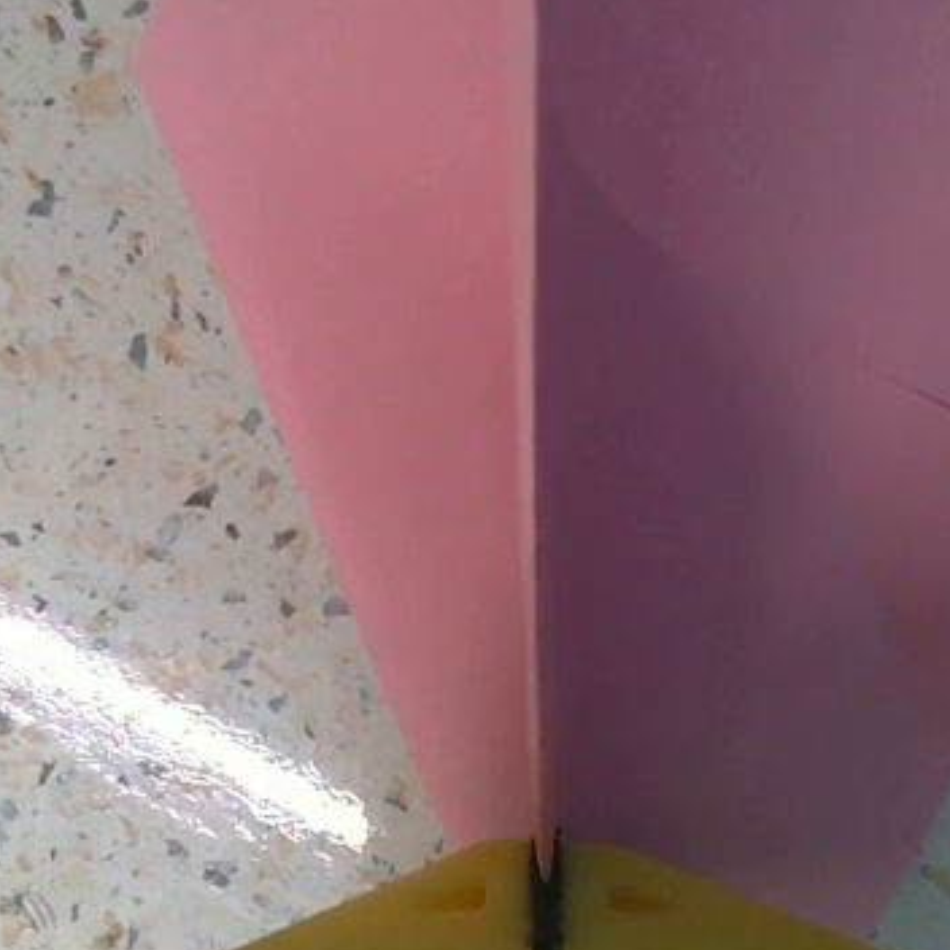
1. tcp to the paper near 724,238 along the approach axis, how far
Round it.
0.03 m
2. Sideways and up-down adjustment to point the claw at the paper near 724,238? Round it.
0.02 m to the right and 0.05 m up
